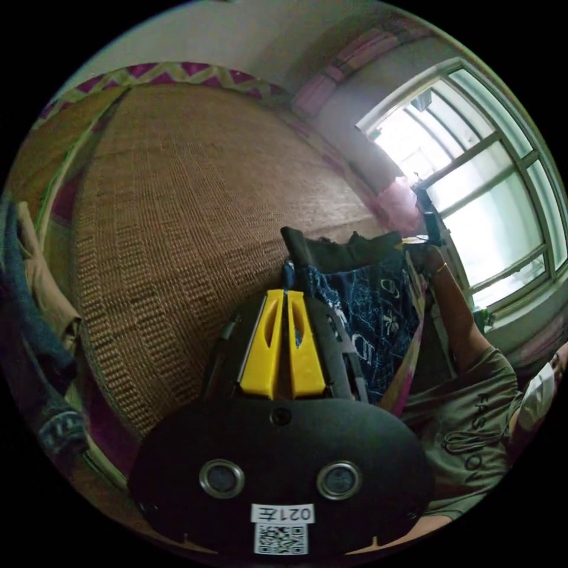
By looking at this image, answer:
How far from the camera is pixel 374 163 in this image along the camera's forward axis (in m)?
1.270

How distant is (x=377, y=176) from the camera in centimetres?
131.0

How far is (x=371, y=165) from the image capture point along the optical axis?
129.8 cm

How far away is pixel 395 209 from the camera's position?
100.7 cm

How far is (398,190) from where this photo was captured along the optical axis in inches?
37.52

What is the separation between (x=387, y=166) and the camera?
122.1 cm
